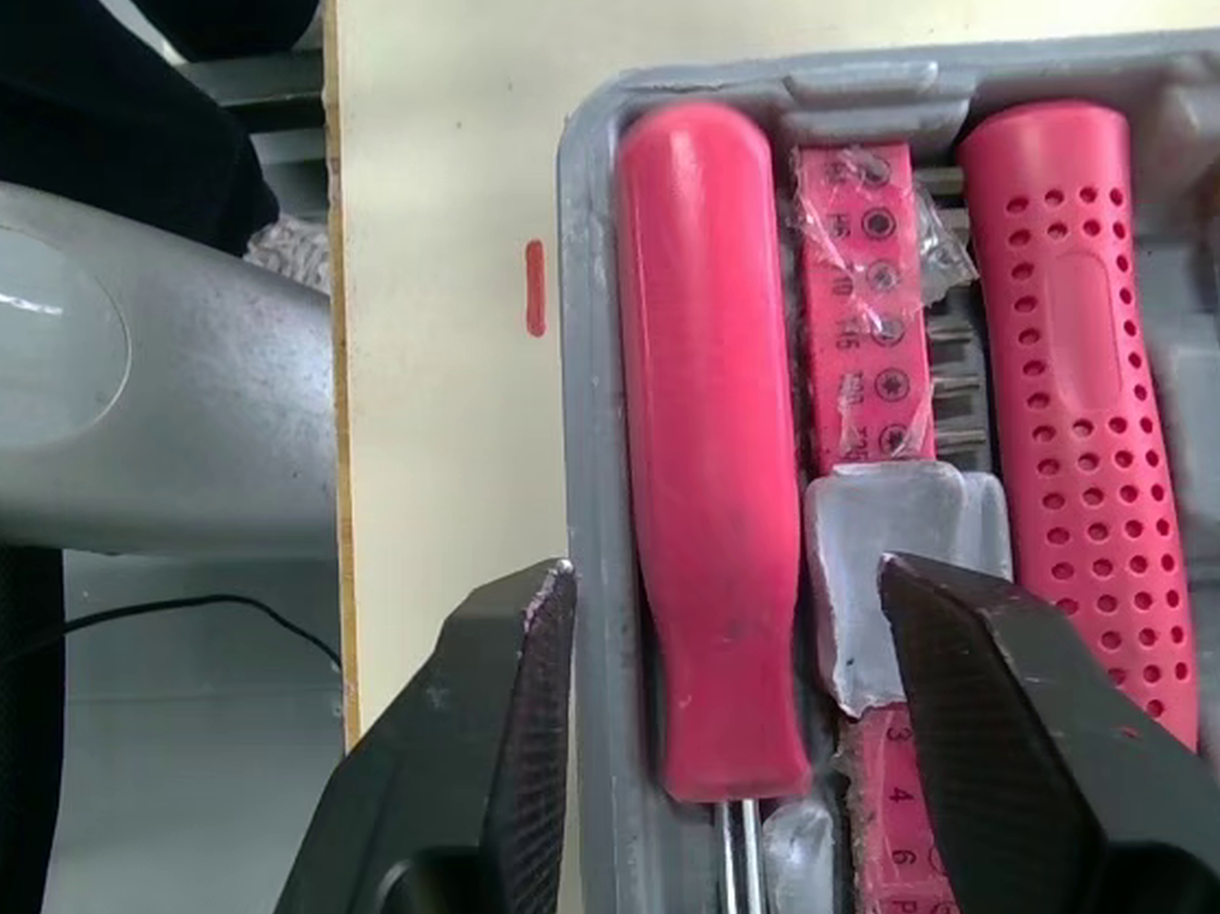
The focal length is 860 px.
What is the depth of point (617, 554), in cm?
11.5
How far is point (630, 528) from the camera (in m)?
0.115
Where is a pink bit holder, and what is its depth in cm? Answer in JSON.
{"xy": [864, 294], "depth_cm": 11.8}
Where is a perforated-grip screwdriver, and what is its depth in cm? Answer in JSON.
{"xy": [1072, 407], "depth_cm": 11.2}
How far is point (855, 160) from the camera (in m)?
0.121
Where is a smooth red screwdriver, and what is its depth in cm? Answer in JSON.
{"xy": [709, 427], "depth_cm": 11.1}
